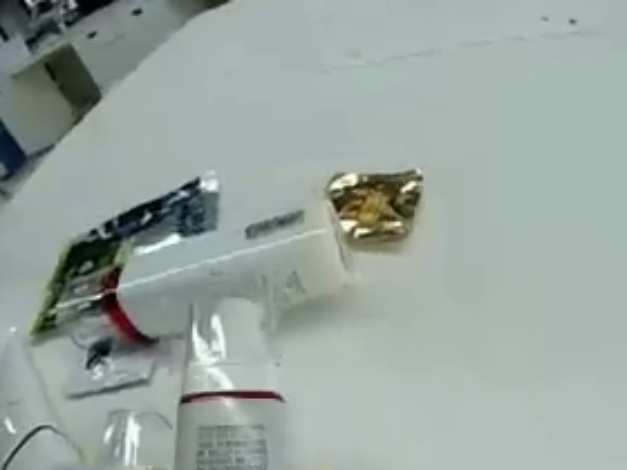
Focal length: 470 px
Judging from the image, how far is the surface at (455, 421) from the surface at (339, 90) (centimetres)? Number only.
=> 31.8
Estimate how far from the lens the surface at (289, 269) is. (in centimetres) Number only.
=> 22.0
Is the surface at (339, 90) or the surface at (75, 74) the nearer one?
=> surface at (339, 90)
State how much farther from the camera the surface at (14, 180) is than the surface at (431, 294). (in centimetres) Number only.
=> 296.7
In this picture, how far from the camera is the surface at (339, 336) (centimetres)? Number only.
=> 21.6
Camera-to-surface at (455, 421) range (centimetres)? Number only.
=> 16.5
